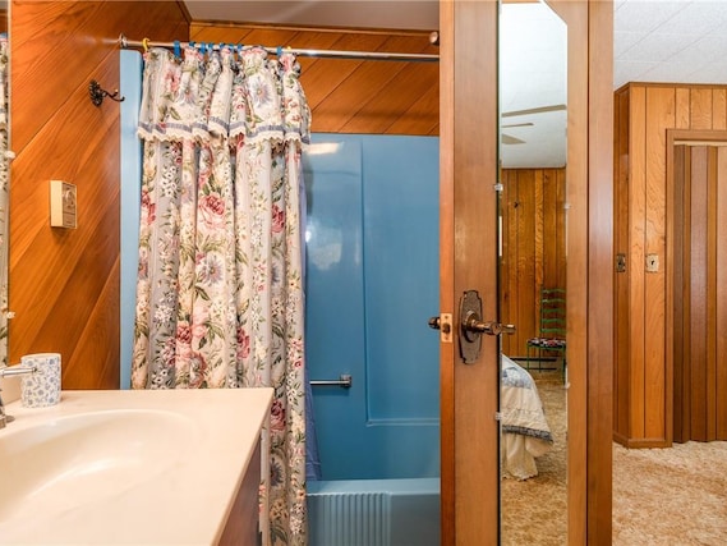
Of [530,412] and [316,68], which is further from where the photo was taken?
[316,68]

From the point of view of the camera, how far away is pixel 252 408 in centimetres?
90

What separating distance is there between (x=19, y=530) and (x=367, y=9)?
7.04ft

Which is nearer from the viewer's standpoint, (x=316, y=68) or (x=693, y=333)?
(x=316, y=68)

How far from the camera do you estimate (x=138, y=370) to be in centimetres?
128

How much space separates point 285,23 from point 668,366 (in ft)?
10.3

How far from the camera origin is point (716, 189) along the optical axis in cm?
261

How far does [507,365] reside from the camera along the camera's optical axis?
0.94m

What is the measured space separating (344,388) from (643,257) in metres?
2.17

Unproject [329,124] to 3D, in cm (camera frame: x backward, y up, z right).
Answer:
(-191, 77, -18)

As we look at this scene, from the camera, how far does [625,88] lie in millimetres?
2539

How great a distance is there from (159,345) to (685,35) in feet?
9.75

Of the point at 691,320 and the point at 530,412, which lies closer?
the point at 530,412

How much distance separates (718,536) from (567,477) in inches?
58.1

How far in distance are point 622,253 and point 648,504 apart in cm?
147

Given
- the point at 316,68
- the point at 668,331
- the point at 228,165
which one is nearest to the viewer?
the point at 228,165

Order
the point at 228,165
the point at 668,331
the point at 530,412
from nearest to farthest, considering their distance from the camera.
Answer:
the point at 530,412 < the point at 228,165 < the point at 668,331

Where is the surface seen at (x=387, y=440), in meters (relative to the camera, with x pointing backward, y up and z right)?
(-1.89, -0.86, 0.12)

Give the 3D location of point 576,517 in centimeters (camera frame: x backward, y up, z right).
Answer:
(-108, -71, 62)

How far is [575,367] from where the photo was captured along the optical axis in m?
1.09

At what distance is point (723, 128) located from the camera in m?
2.56

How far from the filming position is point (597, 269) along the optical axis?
1.12m

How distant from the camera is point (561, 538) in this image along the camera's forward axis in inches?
40.9
